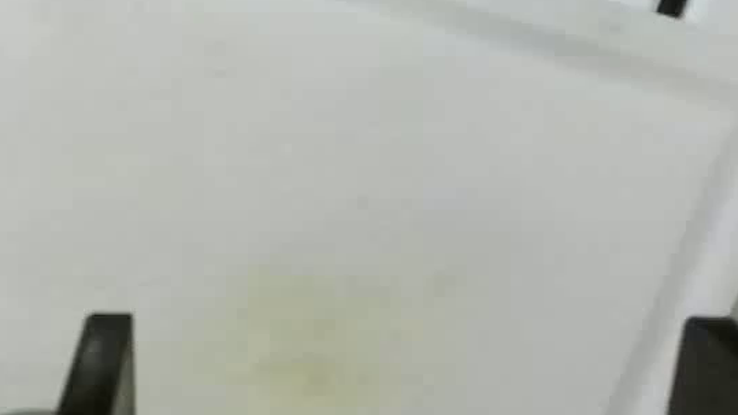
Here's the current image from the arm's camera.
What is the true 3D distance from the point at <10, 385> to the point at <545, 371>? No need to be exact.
~174 millimeters.

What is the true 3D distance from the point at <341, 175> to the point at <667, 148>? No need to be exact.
~92 millimeters.

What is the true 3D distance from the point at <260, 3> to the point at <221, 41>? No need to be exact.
~16 millimeters.

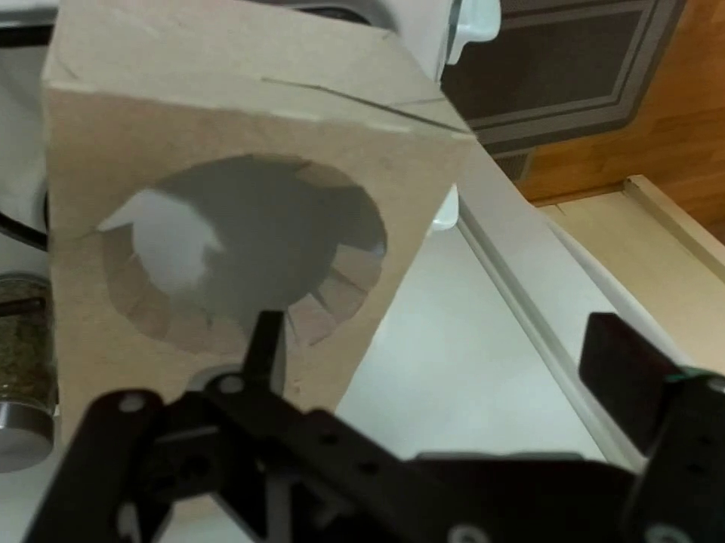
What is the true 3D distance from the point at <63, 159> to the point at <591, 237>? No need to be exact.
~1695 millimeters.

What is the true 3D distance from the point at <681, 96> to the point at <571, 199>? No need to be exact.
~396 millimeters.

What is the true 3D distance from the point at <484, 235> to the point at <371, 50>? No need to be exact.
~383 millimeters.

